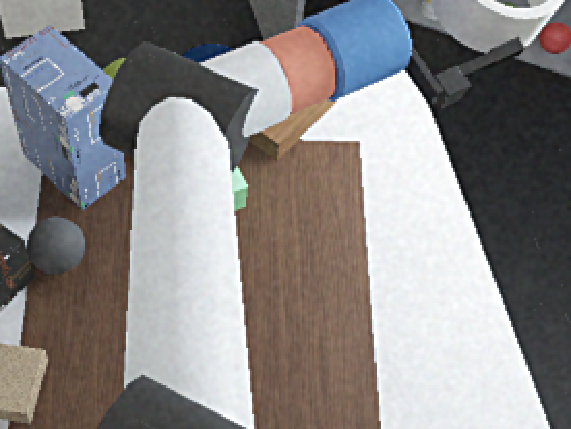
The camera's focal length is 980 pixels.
depth of pixel (472, 287)
Measure in centimetres. Leave out the unit. 100.4
I want to know how far the ball seen at (56, 245) is from the camera. Measure in centimetres. Leave out the unit. 92.3
the depth at pixel (156, 415)? Measure in centimetres. Leave out the unit. 39.0
